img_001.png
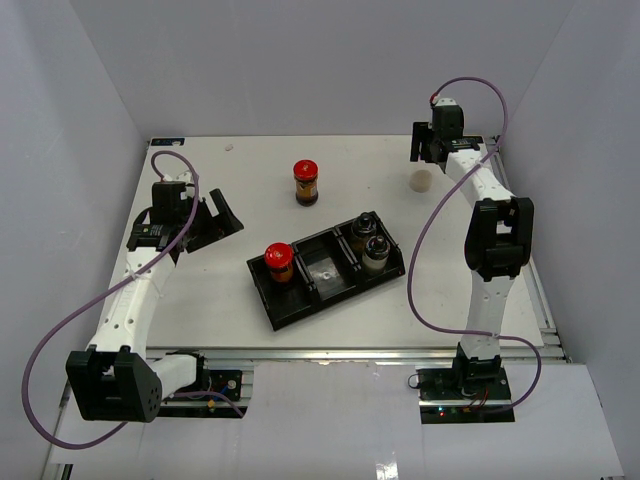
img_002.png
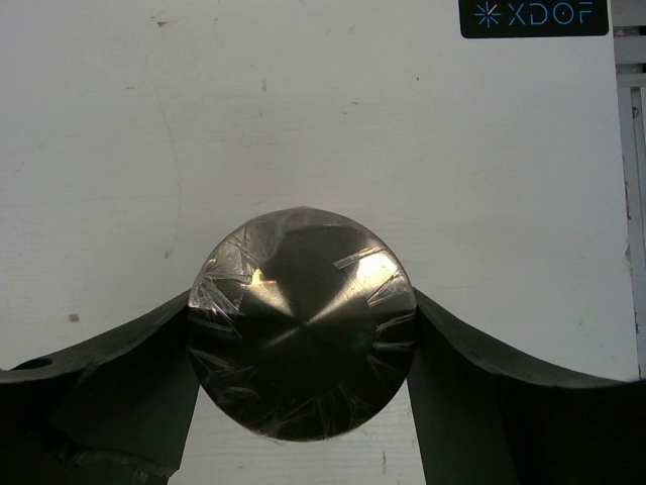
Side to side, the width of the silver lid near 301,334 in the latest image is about 65 mm.
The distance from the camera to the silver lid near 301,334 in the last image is 110 mm.
